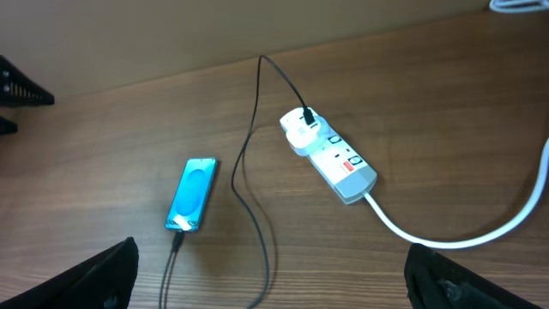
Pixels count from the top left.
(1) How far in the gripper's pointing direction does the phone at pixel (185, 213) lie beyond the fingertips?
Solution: ~0.332 m
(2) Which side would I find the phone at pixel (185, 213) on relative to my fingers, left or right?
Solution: left
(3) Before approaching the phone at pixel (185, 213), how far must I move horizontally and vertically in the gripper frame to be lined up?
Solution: 0.155 m left / 0.230 m down
